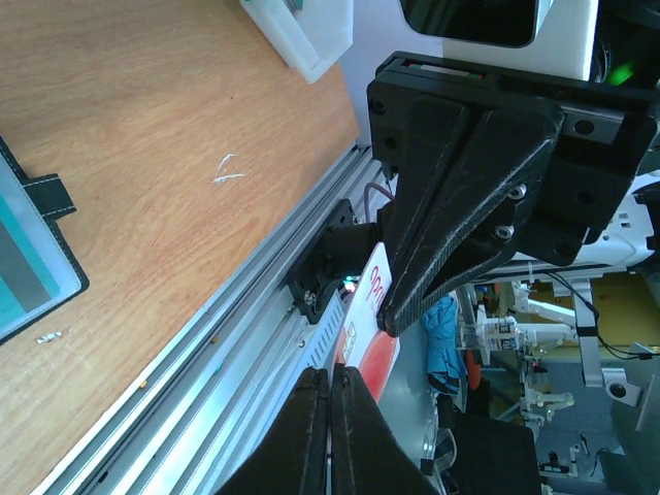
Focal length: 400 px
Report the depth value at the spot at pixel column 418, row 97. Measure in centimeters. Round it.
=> 14 centimeters
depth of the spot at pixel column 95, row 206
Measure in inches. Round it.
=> 10 inches
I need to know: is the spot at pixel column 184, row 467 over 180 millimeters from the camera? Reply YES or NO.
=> YES
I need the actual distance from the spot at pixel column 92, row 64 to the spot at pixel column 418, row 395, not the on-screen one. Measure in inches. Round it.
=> 28 inches
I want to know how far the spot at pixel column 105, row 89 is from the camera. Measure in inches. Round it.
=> 10 inches
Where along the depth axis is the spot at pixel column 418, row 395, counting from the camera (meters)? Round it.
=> 0.76 meters
